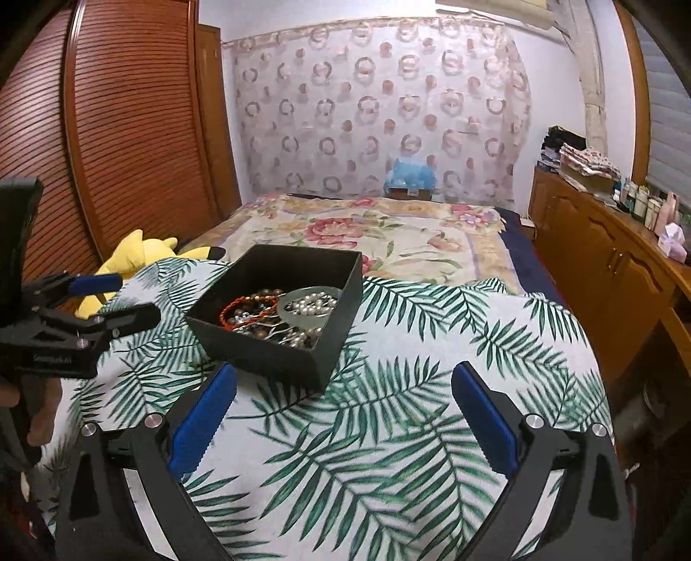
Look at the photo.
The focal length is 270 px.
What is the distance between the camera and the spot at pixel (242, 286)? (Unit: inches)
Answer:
10.9 inches
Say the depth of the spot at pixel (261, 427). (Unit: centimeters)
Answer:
17.9 centimeters
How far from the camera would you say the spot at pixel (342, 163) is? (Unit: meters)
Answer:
1.906 meters
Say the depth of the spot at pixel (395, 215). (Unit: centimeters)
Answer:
120.2 centimeters
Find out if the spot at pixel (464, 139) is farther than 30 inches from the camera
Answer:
yes
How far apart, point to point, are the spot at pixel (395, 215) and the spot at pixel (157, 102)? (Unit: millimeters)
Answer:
1248 millimeters
